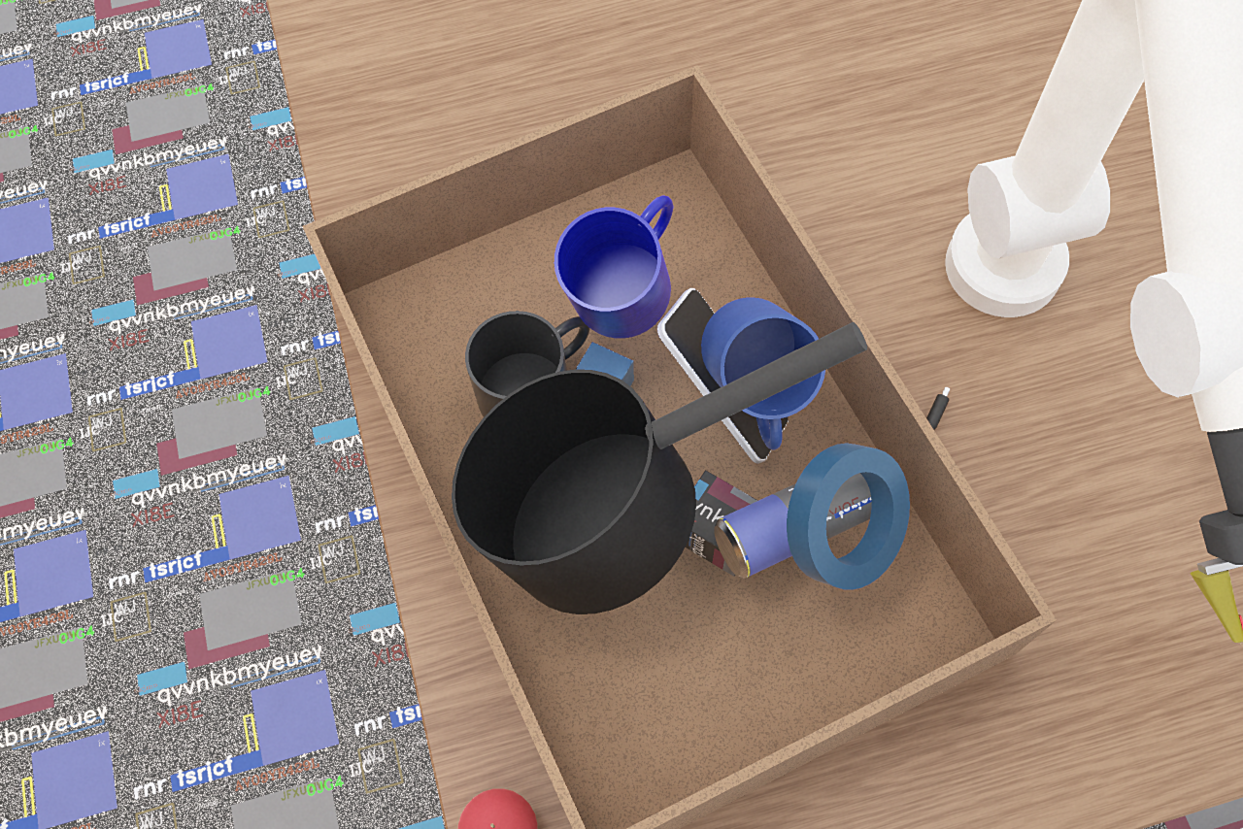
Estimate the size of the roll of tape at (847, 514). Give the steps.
Real size ~ 11.2 cm
Edges: (828, 584), (867, 446)
Size in pixels = sqrt((867 - 828)**2 + (584 - 446)**2) = 143 px
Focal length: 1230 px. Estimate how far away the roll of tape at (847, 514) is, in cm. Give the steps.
Depth = focal length * real size / size in pixels = 1230 * 11.2 / 143 = 96.3 cm
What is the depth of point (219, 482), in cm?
208.9
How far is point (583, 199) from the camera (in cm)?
125.2
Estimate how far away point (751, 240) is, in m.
1.216
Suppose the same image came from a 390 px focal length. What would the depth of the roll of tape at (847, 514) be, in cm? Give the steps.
Depth = focal length * real size / size in pixels = 390 * 11.2 / 143 = 30.5 cm
